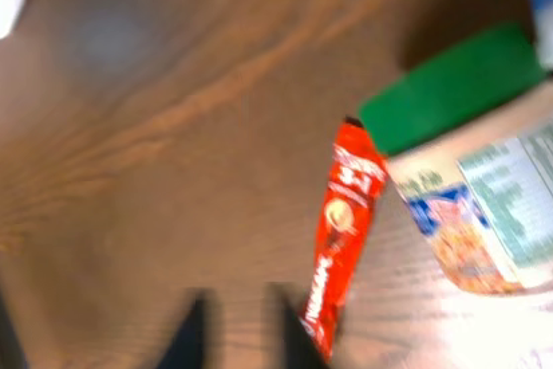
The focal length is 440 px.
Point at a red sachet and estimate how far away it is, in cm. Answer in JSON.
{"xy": [359, 172], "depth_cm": 23.4}
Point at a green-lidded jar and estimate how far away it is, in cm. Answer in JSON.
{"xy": [510, 189], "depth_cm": 13.7}
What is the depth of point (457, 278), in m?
0.160
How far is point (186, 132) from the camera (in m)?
0.325
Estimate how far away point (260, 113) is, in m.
0.276
